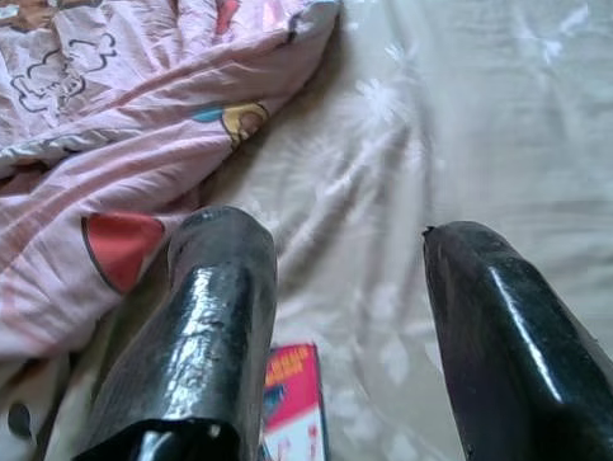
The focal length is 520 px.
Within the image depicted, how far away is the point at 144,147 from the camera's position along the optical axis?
0.486 m

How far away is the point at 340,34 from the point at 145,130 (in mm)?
303

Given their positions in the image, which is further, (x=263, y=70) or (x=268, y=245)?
(x=263, y=70)

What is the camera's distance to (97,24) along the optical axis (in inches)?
26.90

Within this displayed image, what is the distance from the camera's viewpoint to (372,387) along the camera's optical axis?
392 mm

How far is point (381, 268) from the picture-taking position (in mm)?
456

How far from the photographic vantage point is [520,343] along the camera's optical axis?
2.44 inches

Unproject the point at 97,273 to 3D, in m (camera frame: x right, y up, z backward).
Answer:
(-0.160, -0.033, -0.403)

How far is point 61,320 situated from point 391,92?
41.7 cm

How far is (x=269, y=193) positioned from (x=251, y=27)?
0.238m

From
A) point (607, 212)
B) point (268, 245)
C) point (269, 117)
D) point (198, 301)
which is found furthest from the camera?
point (269, 117)

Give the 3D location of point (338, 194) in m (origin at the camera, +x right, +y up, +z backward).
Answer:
(0.032, 0.035, -0.506)

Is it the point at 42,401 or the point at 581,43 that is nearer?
the point at 42,401

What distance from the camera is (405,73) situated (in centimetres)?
61.5

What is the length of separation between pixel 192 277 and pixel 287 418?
33.2 cm

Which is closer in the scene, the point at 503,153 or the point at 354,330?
the point at 354,330

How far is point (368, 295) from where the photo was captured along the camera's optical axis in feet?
1.445

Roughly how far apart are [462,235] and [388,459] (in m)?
0.316

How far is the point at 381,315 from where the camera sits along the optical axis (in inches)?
16.86

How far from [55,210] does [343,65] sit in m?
0.370

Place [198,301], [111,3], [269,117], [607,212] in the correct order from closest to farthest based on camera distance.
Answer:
[198,301]
[607,212]
[269,117]
[111,3]

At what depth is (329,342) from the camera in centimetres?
41.7

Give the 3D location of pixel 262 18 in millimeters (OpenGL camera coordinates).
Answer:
(-55, 263, -630)
